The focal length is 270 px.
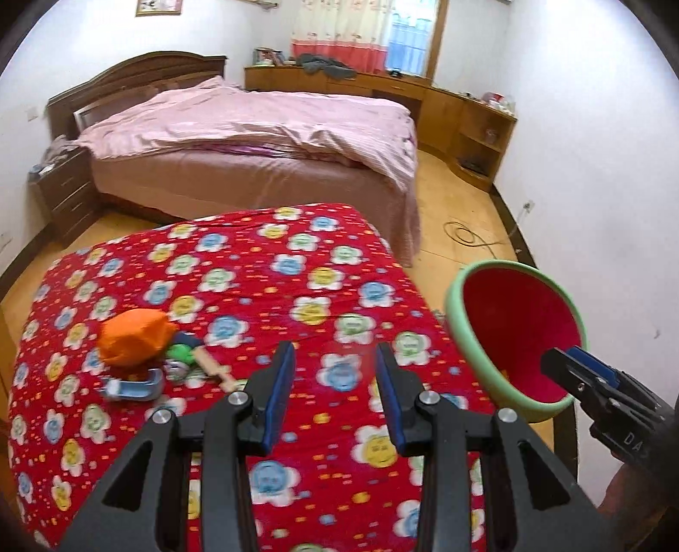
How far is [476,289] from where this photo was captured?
0.362 meters

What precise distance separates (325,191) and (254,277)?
2.056ft

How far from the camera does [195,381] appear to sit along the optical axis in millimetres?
193

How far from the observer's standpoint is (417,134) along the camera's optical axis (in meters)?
2.681

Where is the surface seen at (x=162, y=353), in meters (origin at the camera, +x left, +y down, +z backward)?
(0.161, 0.070, -0.194)

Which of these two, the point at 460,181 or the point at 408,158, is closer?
the point at 408,158

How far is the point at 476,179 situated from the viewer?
7.152ft

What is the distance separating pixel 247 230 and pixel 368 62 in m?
3.303

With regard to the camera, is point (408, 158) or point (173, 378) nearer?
point (173, 378)

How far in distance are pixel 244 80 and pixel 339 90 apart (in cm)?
132.7

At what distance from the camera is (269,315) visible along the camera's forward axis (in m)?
0.257

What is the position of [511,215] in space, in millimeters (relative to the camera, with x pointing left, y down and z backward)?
(-1289, -458, -1651)

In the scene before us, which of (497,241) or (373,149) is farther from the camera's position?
(497,241)

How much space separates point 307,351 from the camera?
0.767ft

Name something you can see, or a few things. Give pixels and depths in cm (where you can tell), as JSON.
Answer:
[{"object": "cable", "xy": [466, 235]}, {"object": "nightstand", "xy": [62, 190]}, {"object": "wooden stick", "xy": [214, 373], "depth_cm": 19.3}, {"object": "red flowered cloth", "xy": [255, 297], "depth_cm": 27.1}]

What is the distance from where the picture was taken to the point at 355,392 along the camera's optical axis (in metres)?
0.210

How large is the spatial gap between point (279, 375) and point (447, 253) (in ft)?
4.644

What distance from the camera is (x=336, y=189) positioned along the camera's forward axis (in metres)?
0.835
